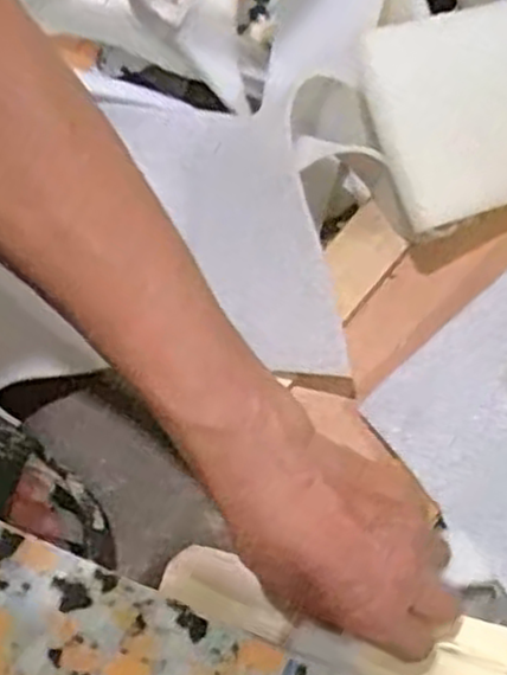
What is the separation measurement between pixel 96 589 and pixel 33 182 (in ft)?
0.640

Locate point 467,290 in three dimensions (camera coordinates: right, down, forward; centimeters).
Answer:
(12.1, -2.5, 50.4)

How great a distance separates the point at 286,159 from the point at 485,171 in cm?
12.6

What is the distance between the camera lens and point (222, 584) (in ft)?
1.510

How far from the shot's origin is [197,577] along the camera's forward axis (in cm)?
46.3

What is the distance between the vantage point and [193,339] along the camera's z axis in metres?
0.353

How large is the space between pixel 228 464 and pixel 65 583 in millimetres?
112

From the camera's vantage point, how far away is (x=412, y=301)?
0.511 meters

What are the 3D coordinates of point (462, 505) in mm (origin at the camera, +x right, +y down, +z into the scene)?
(115, 92, 471)

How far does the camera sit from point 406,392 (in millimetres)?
481

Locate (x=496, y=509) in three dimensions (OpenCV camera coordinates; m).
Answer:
(0.134, 0.095, 0.471)

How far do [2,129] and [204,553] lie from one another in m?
0.249

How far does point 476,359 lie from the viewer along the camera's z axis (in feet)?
1.595

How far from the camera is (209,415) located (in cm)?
35.7

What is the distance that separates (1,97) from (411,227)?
0.819ft

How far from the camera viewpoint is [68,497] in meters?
0.484

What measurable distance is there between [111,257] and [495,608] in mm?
288

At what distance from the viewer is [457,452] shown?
475 mm
